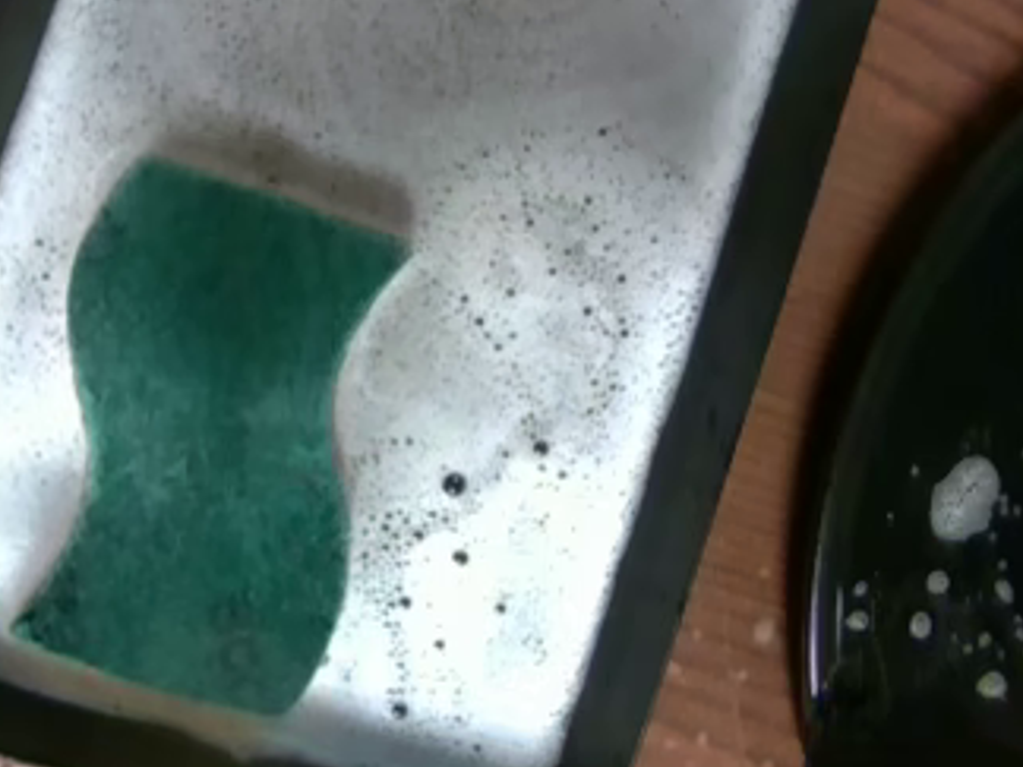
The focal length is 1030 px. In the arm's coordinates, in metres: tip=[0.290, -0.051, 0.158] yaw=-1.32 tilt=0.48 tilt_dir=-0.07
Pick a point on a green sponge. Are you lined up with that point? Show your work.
Green sponge: pixel (213, 424)
Spot straight below the gripper: (279, 488)
Offset right in the image ~ -0.016 m
Offset up in the image ~ 0.015 m
Image right, in the arm's axes = (cos(yaw), sin(yaw)) = (cos(-1.32), sin(-1.32)) = (0.248, -0.969)
Image up, in the arm's axes = (-sin(yaw), cos(yaw)) = (0.969, 0.248)
Move = offset right * image right + offset up * image up = -0.016 * (0.248, -0.969) + 0.015 * (0.969, 0.248) = (0.011, 0.019) m
New position = tip + move = (0.290, -0.051) + (0.011, 0.019) = (0.301, -0.032) m
Distance to move = sqrt(0.011**2 + 0.019**2) = 0.022 m
Lined up (within 0.02 m)? 0.022 >= 0.02, so no
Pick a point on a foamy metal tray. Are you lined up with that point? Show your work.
Foamy metal tray: pixel (639, 64)
Spot straight below the gripper: (279, 488)
Offset right in the image ~ 0.089 m
Offset up in the image ~ 0.105 m
Image right, in the arm's axes = (cos(yaw), sin(yaw)) = (cos(-1.32), sin(-1.32)) = (0.248, -0.969)
Image up, in the arm's axes = (-sin(yaw), cos(yaw)) = (0.969, 0.248)
Move = offset right * image right + offset up * image up = 0.089 * (0.248, -0.969) + 0.105 * (0.969, 0.248) = (0.124, -0.060) m
New position = tip + move = (0.290, -0.051) + (0.124, -0.060) = (0.414, -0.111) m
Distance to move = sqrt(0.124**2 + (-0.060)**2) = 0.138 m
Lined up (within 0.02 m)? 0.138 >= 0.02, so no
